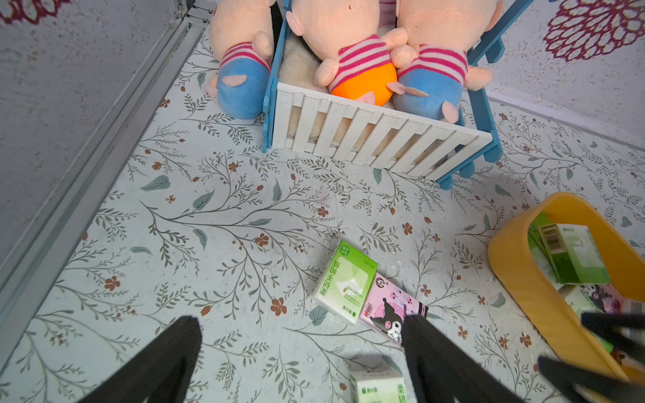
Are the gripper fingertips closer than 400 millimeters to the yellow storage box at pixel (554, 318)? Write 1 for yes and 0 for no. 1
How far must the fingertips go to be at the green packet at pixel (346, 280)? 17.2 centimeters from the fingertips.
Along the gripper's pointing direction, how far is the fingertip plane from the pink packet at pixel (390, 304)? 11.6 centimeters ahead.
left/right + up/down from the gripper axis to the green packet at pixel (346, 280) It's 4.4 centimeters right and 10.5 centimeters down.
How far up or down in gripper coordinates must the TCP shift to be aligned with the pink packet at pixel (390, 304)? It's 12.7 centimeters down.
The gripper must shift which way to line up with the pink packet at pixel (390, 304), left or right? From what I can see, right.
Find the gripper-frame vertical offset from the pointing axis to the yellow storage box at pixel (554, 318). Shift 14.7 centimeters down.
